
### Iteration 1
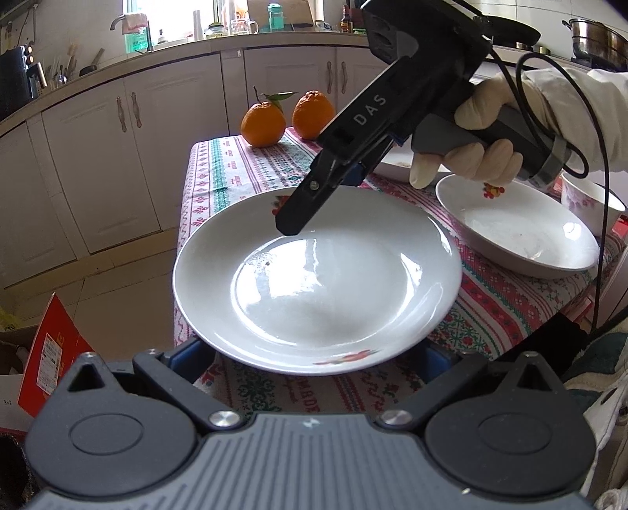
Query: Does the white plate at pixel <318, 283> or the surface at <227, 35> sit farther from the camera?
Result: surface at <227, 35>

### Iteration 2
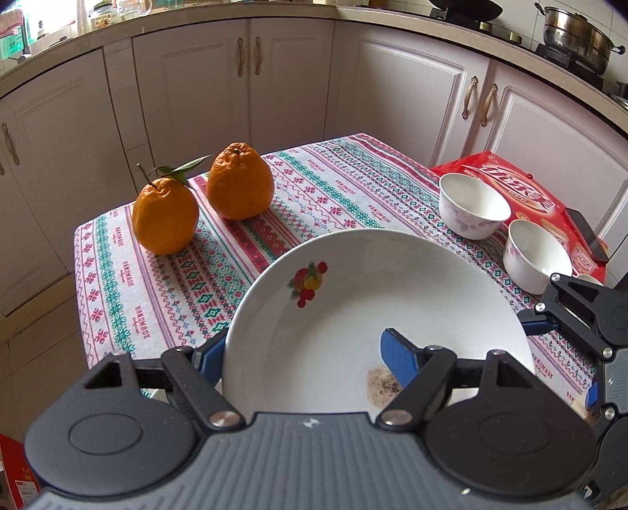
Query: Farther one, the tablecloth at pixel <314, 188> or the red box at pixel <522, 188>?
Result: red box

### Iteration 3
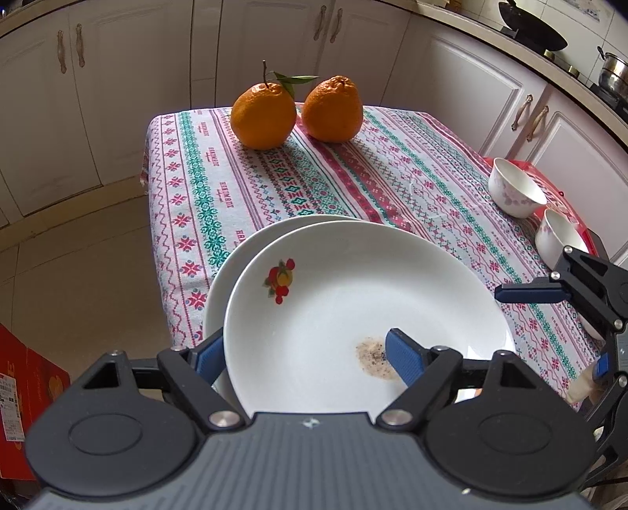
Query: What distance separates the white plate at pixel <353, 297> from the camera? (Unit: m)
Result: 0.176
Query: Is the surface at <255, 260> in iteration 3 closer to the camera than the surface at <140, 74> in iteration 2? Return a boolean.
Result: True
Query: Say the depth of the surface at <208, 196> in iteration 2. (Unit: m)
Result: 0.318
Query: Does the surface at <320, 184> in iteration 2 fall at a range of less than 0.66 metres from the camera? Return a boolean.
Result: True
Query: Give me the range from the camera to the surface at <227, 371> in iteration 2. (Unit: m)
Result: 0.116
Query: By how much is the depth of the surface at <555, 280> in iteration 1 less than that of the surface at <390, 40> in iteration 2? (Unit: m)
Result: 0.560
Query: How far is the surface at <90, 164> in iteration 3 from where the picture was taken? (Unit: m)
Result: 0.754
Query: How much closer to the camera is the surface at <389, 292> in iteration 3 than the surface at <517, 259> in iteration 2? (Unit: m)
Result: 0.103
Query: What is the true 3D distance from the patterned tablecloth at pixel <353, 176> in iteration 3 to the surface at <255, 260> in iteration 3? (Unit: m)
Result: 0.221
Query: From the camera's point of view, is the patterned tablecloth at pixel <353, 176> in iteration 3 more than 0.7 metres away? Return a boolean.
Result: False
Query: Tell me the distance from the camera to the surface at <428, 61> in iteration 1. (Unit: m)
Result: 0.129
